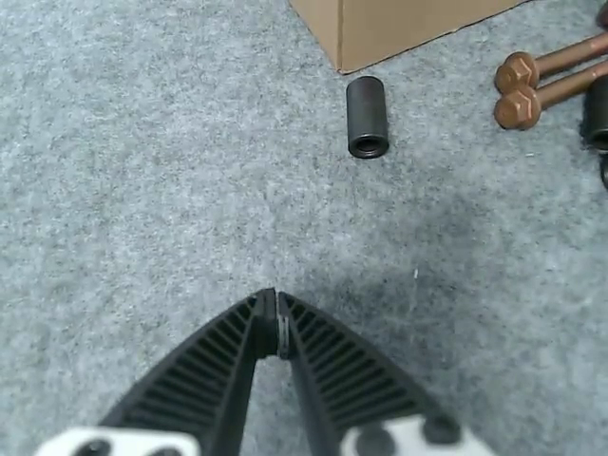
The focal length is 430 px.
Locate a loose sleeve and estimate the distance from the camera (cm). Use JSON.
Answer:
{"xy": [368, 116], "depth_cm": 19.1}

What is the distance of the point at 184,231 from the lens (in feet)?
0.620

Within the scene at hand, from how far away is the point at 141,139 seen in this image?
0.699ft

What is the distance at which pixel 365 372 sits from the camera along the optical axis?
0.301ft

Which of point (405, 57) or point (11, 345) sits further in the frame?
point (405, 57)

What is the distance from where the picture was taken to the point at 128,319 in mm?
173

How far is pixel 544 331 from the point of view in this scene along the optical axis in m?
0.161

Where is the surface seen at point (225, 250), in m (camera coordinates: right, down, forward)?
(-0.033, 0.009, 0.184)

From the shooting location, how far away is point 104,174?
0.672 feet

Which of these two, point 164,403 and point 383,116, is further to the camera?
point 383,116

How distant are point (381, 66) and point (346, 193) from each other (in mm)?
78

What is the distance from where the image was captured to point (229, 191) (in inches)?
7.73

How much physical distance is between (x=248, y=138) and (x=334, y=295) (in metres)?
0.089

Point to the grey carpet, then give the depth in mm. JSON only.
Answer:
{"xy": [143, 171], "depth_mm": 204}

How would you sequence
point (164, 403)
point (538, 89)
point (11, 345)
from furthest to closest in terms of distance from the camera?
point (538, 89) → point (11, 345) → point (164, 403)

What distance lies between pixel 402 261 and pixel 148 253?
0.354 ft

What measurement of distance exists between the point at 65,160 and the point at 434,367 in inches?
7.55

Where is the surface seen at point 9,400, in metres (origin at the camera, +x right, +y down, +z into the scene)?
(-0.111, 0.065, 0.162)

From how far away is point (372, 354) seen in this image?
9.6cm
